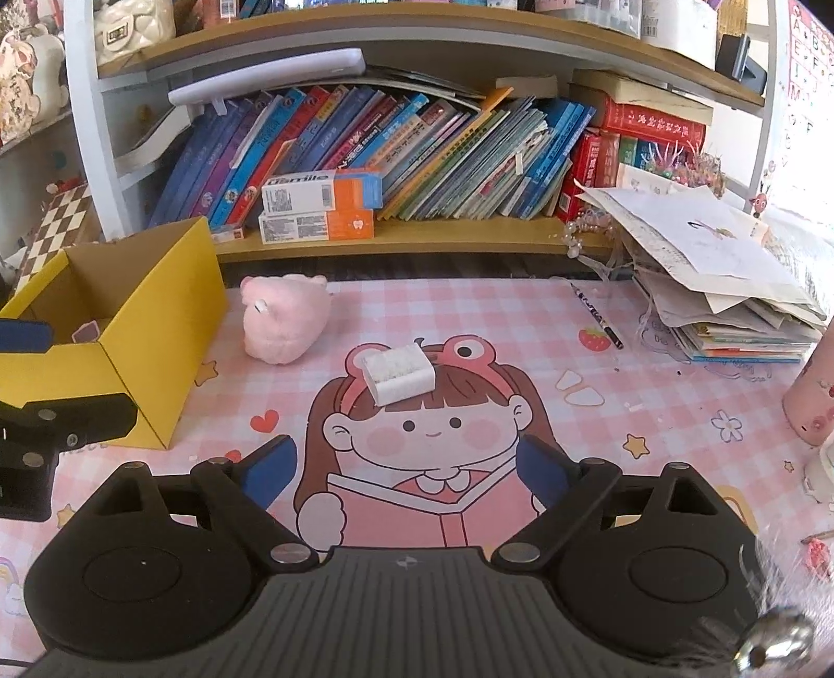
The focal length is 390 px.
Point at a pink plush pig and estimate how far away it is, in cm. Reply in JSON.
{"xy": [284, 323], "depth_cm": 31.5}
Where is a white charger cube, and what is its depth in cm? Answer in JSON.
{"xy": [398, 376], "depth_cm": 30.7}
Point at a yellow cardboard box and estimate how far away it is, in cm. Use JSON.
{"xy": [157, 323], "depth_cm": 27.2}
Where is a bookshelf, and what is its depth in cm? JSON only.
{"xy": [417, 234], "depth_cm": 47.8}
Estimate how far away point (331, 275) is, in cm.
50.6
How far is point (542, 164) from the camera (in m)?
0.469
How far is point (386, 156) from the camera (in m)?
0.454
